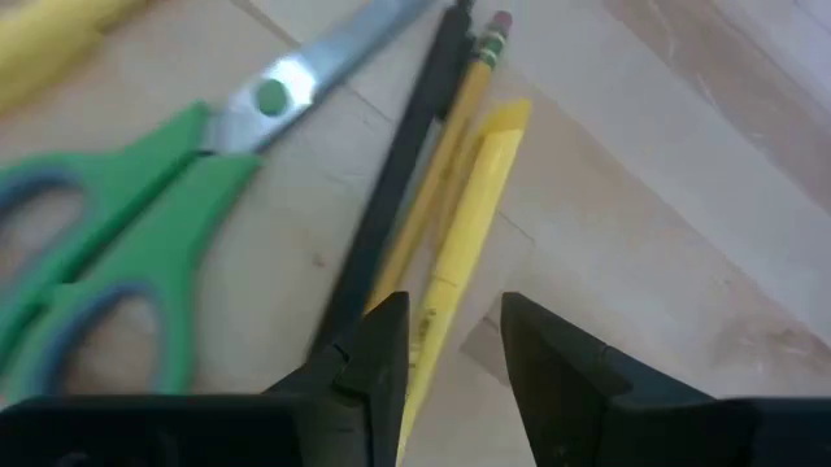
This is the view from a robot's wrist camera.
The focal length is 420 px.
If the photo were rotated 180 degrees, which side of the yellow highlighter located at (x=500, y=135) would the green-handled scissors located at (x=160, y=190) be on, right or left?
Right.
If the green-handled scissors located at (x=160, y=190) and the yellow highlighter located at (x=500, y=135) were packed in a box in reverse order from how the photo shows them, which side would the green-handled scissors located at (x=160, y=190) be on, left or right?
Right.
